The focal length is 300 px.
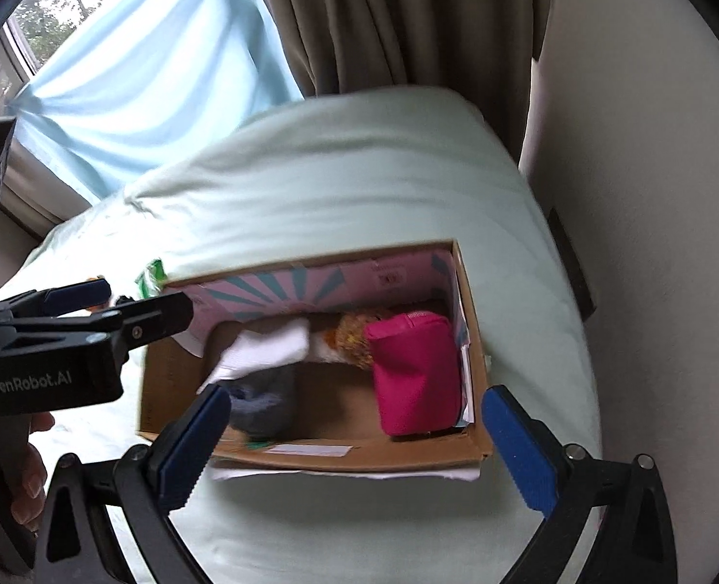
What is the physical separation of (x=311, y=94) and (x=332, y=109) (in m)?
0.17

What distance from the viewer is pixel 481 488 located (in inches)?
8.49

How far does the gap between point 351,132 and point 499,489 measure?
538mm

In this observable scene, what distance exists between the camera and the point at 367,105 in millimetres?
461

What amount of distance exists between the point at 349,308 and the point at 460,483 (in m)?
0.21

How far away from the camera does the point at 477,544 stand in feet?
0.61

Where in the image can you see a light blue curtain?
[149, 79]

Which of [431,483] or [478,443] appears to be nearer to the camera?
[478,443]

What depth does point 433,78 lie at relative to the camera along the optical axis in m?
0.54

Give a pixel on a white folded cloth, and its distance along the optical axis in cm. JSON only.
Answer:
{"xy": [266, 350], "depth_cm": 26.9}

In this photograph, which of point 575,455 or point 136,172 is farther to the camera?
point 136,172

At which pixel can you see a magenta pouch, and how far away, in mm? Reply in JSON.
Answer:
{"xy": [412, 369], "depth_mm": 221}

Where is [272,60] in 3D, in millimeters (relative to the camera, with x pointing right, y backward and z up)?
(-237, -619, 652)

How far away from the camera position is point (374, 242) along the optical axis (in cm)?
36.5

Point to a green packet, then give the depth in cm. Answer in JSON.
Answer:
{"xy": [152, 274], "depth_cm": 39.9}

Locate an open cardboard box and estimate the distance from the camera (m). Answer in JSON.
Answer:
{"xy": [169, 360], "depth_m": 0.272}

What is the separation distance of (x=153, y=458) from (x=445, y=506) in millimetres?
258

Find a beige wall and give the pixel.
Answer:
(653, 214)

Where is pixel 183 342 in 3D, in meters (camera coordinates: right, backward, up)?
(-0.202, -0.296, -0.056)

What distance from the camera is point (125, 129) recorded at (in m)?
0.68

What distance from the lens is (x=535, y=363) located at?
0.25 m

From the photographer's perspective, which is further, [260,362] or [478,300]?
[478,300]

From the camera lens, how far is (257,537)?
0.23 meters
